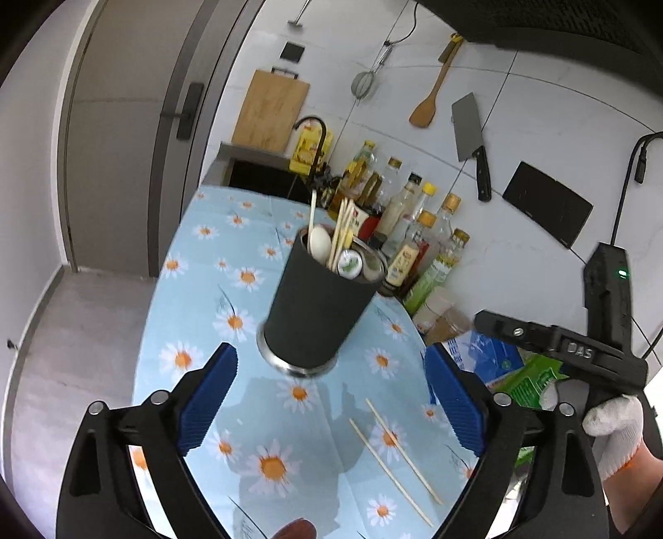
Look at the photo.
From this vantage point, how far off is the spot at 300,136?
1.026 m

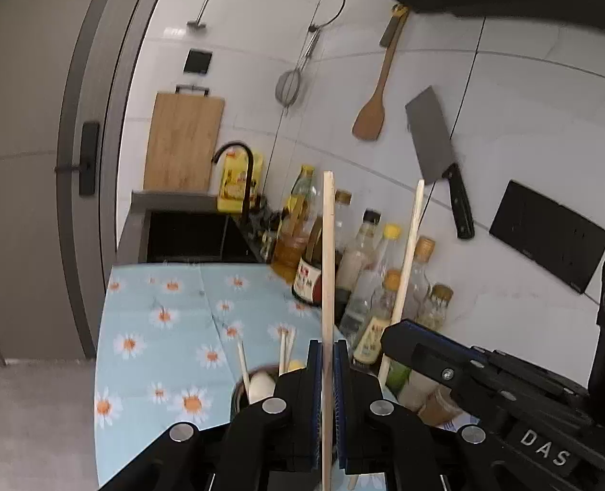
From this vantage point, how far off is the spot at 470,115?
0.401 m

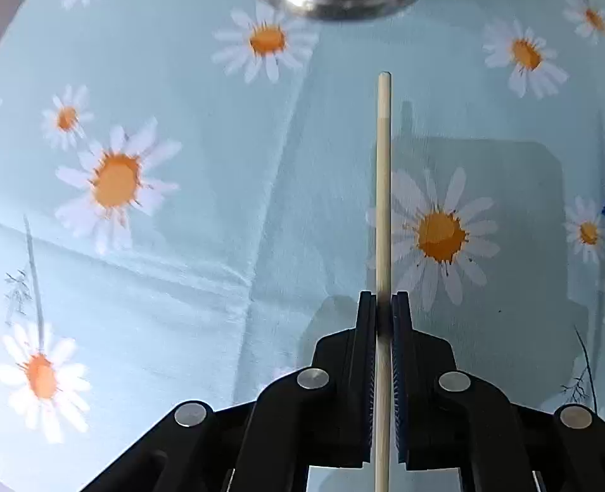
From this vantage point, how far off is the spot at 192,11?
0.187 m

